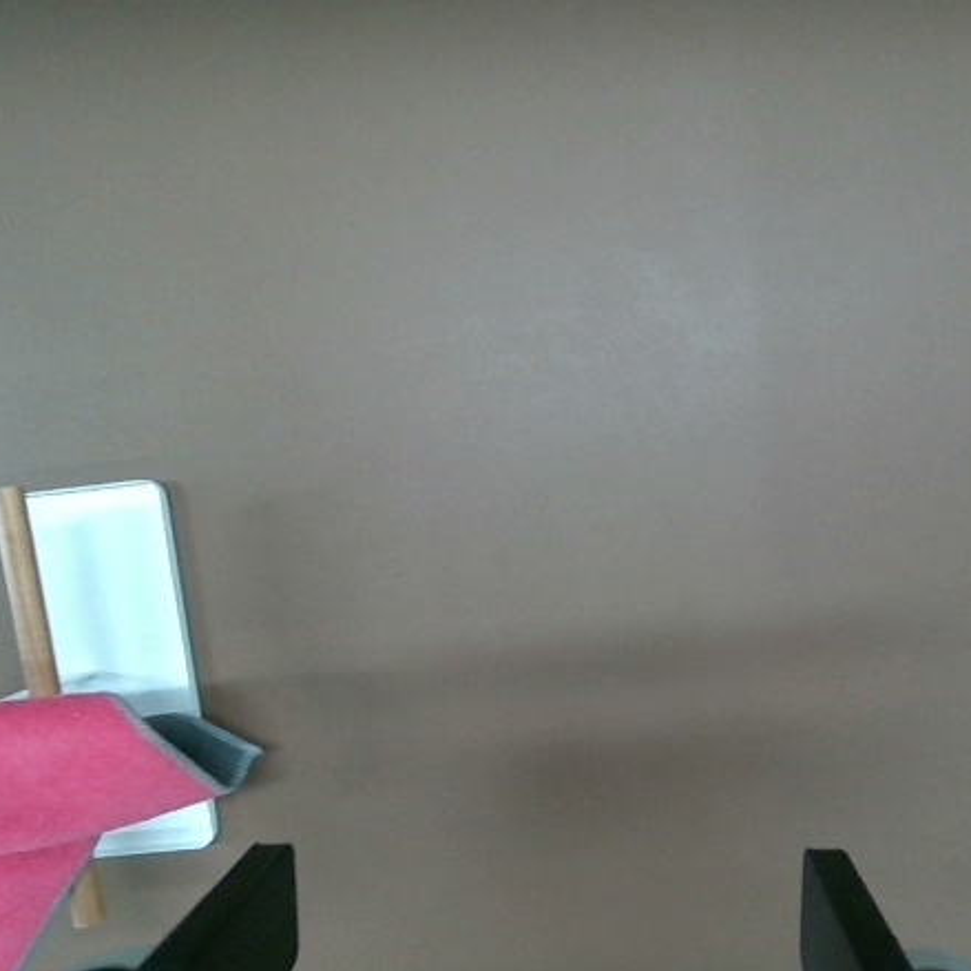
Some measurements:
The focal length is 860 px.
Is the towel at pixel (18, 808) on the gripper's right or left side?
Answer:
My answer: left.
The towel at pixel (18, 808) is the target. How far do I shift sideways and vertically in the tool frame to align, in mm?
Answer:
Move the gripper 290 millimeters left and 97 millimeters down.
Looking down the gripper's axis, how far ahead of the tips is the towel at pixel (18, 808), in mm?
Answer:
259 millimeters ahead.
